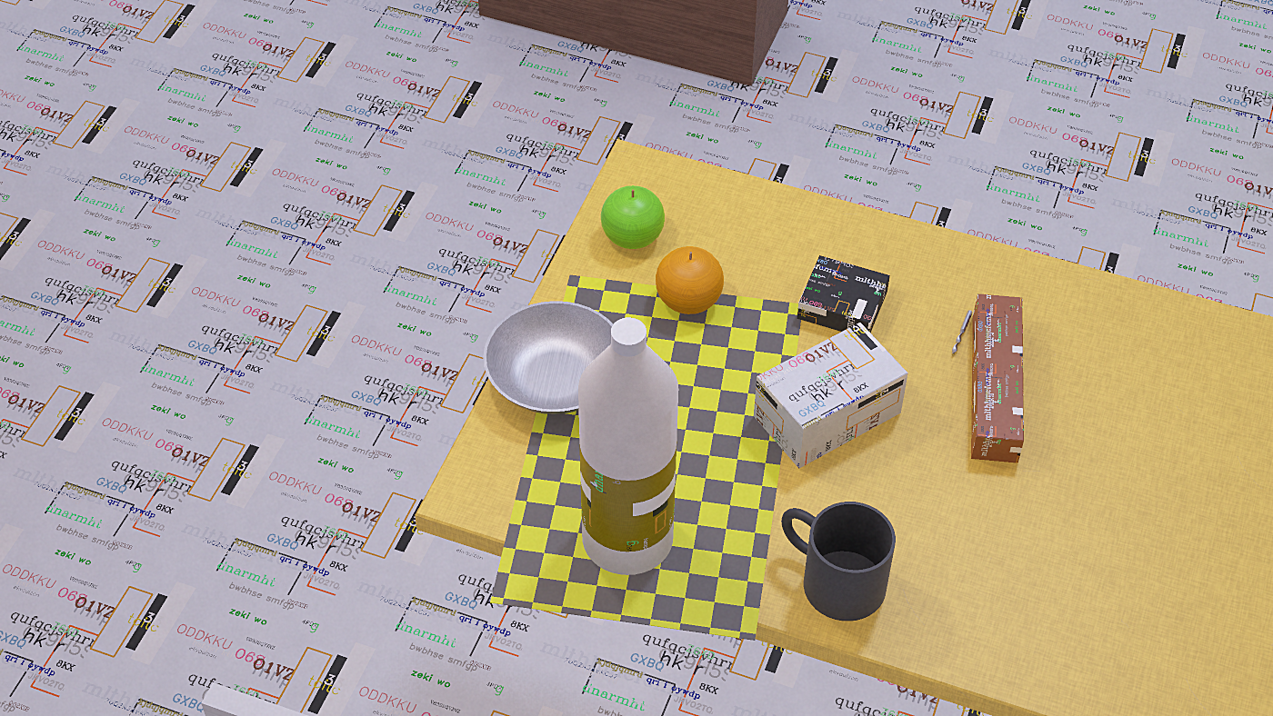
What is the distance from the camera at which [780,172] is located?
11.287 feet

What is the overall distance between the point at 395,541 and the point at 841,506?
3.985ft

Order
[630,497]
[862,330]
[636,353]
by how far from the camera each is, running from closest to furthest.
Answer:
[636,353] < [630,497] < [862,330]

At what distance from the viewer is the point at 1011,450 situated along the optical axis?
2.00 m

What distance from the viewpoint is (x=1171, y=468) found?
6.610ft

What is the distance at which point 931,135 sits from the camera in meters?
3.50

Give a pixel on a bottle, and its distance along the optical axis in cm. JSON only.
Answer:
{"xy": [627, 453], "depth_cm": 177.9}

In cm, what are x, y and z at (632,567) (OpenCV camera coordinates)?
(-0.4, 19.9, 192.2)

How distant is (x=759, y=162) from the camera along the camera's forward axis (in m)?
3.46

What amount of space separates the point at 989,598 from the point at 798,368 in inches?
11.47

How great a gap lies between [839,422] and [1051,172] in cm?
158.3

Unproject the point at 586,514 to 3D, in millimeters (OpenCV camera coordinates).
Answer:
(-47, 146, 1894)

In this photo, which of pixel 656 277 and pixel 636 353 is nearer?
pixel 636 353

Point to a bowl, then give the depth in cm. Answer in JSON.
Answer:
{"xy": [545, 354], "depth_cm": 209.5}

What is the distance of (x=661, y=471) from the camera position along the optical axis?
5.970 feet

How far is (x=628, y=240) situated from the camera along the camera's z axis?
2159 mm

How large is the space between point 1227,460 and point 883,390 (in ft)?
1.16

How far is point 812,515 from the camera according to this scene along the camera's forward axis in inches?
74.37

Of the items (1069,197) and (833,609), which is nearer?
(833,609)
